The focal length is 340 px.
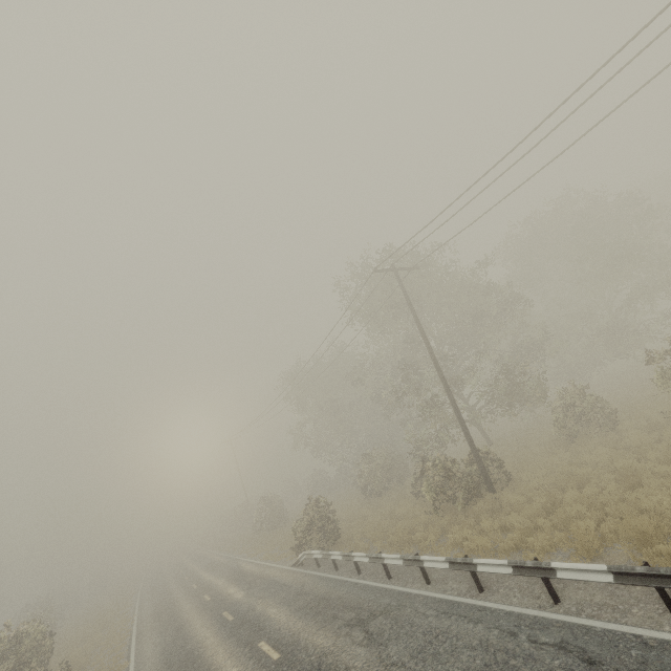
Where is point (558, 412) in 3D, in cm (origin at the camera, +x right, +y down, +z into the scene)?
(1237, 428, 1862)

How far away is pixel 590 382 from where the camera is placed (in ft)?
112

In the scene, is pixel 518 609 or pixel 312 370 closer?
pixel 518 609

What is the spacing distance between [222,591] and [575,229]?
3432 centimetres

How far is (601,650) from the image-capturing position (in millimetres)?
5305

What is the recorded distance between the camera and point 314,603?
11773 millimetres

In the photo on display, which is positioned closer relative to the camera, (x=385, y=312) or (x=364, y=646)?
(x=364, y=646)

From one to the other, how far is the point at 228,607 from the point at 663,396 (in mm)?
24034

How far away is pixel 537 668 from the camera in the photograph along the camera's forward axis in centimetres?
546

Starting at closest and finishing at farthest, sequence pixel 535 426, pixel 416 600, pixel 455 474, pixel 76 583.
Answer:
pixel 416 600, pixel 455 474, pixel 535 426, pixel 76 583

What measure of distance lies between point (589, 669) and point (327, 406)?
30.6 meters

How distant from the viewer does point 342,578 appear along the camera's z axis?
43.1 ft

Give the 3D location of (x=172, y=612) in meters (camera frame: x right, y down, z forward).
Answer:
(-9.26, 15.76, 19.06)

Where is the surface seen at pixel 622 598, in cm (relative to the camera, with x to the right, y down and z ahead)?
(547, 501, 640)

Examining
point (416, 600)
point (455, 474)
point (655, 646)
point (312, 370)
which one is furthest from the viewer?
point (312, 370)

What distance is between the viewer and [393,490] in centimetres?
2500

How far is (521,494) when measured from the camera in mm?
12977

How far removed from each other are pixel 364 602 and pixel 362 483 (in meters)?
16.1

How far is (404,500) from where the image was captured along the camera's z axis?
19625 mm

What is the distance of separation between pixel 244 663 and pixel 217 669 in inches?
45.3

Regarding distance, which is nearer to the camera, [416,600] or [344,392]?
[416,600]

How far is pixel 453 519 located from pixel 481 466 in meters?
2.58

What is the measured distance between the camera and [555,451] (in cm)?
1634
